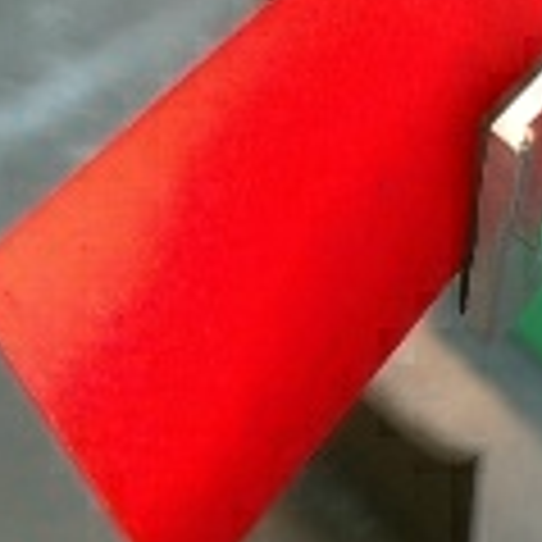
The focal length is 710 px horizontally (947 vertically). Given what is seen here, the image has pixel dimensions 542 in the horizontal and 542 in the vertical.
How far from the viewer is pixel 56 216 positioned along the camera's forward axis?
0.121m

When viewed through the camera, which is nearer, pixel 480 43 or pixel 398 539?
pixel 480 43

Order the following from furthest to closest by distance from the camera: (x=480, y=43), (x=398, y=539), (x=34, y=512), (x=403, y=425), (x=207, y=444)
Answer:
(x=34, y=512) > (x=398, y=539) > (x=403, y=425) > (x=480, y=43) > (x=207, y=444)

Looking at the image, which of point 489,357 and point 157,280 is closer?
point 157,280

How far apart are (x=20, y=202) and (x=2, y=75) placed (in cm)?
6.2

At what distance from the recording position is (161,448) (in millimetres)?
109

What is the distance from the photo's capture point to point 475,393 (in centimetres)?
36.6

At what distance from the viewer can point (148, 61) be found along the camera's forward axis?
504 millimetres

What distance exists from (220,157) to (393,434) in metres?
0.198

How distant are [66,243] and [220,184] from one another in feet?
0.083

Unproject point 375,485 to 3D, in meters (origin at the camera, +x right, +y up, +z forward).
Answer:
(0.050, -0.077, 0.333)

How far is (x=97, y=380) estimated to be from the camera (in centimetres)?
10.9

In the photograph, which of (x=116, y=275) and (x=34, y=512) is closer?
(x=116, y=275)

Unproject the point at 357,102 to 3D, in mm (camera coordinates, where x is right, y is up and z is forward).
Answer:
(15, 22, 126)

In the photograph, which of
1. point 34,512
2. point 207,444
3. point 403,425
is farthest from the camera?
point 34,512

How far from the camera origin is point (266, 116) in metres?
0.125

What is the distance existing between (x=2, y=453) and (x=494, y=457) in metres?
0.258

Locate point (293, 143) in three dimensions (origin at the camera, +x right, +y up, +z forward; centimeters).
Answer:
(0.4, 1.6, 12.3)

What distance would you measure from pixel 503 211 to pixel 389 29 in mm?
33

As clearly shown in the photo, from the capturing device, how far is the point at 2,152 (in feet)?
1.528

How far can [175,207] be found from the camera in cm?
11.9

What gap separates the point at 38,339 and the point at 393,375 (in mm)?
293

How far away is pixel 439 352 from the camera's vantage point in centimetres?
38.7
